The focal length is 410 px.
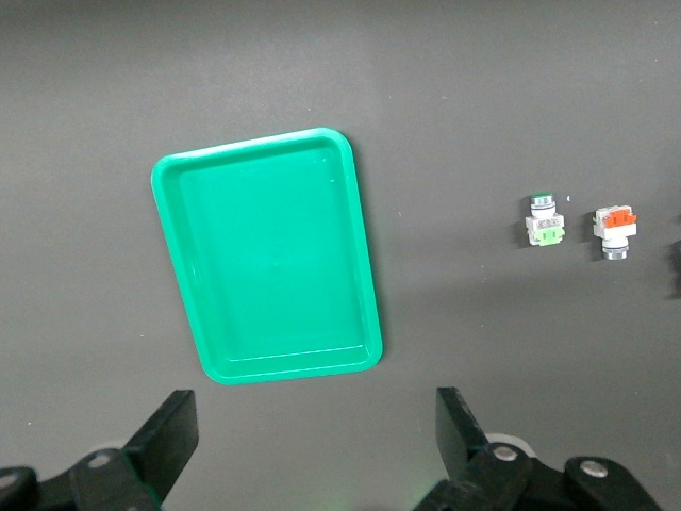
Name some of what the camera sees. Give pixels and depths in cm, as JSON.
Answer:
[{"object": "green button", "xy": [546, 223], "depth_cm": 50.3}]

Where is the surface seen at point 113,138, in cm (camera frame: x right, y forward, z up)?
(-30.7, 54.5, 16.1)

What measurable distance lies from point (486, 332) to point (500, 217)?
6.40 inches

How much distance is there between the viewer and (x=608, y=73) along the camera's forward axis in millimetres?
479

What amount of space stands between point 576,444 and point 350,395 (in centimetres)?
34.6

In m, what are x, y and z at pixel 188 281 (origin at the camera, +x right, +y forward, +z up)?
(-0.212, 0.563, -0.029)

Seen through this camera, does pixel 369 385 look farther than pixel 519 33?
Yes

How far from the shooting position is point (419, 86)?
19.66 inches

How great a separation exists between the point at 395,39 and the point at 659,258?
43.7 centimetres

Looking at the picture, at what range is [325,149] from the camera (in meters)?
0.525

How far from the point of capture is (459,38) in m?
0.482

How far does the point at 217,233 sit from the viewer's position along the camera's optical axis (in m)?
0.569

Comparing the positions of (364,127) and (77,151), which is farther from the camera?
(77,151)

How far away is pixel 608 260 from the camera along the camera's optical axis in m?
0.538

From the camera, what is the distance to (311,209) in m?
0.549

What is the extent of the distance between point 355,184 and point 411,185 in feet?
0.247

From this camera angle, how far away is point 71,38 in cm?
51.6

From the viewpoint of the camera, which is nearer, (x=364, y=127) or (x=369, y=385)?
(x=364, y=127)
